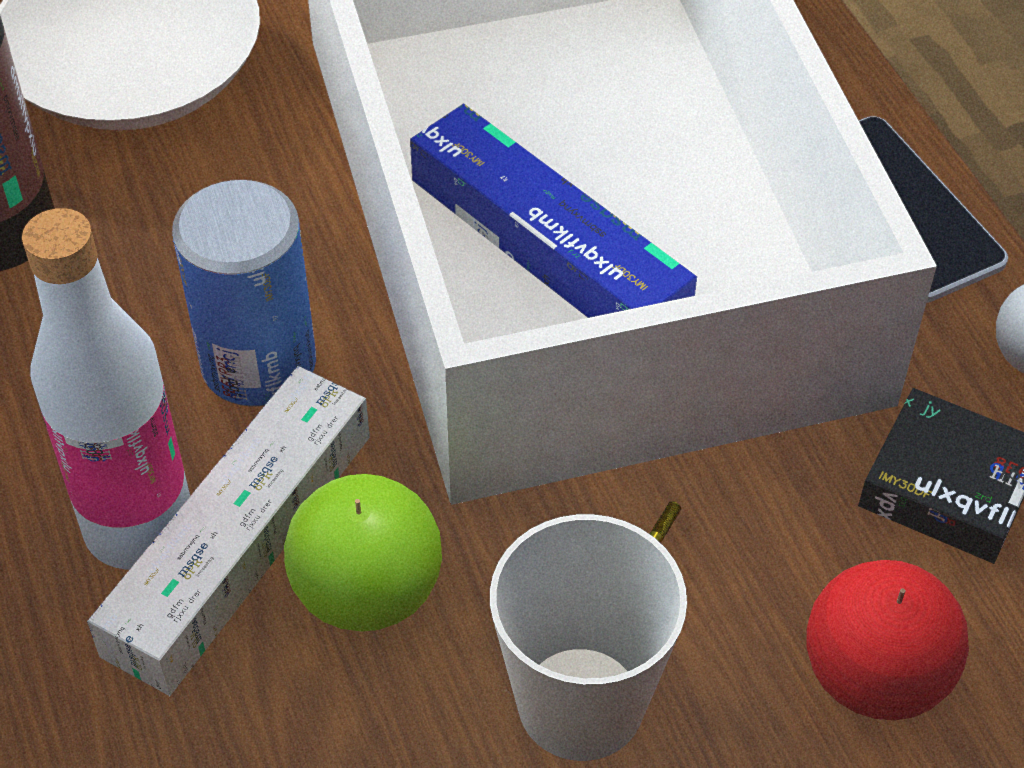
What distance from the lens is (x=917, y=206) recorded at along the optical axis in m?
1.135

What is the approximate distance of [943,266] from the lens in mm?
1106

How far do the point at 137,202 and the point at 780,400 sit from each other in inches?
16.40

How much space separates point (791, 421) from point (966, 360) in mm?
118

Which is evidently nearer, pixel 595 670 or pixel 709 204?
pixel 595 670

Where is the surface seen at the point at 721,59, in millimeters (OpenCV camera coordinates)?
(134, -208, 1195)

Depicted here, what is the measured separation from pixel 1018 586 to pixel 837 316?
0.172 m

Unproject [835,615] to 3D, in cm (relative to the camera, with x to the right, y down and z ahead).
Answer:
(15.6, 11.2, 89.9)

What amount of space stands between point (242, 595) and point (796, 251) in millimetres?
394

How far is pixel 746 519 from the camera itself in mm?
1006

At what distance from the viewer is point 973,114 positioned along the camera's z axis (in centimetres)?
228.1

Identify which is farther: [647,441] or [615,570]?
[647,441]

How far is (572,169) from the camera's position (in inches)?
45.70

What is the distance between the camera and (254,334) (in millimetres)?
997

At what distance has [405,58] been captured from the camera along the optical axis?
1.222 metres

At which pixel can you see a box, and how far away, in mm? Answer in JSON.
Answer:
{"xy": [228, 531], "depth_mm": 955}

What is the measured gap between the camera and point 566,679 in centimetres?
83.0

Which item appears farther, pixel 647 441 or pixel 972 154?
pixel 972 154
